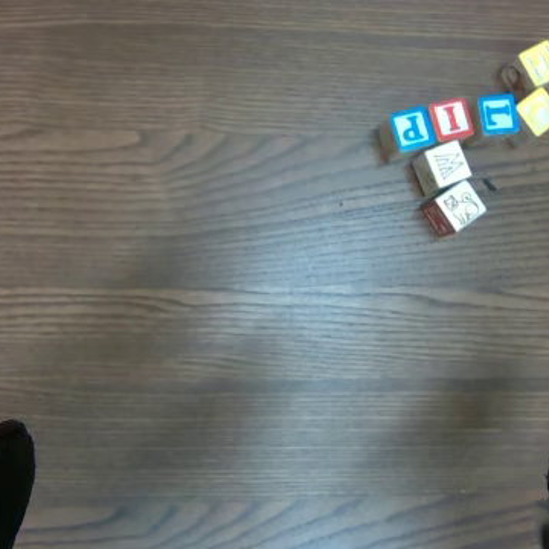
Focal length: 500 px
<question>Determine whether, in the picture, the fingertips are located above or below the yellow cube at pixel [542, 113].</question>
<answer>below</answer>
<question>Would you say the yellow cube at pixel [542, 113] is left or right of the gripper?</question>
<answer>right</answer>
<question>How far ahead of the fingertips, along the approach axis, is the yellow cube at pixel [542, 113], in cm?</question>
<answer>33.4 centimetres</answer>
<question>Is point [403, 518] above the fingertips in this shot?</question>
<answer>no</answer>
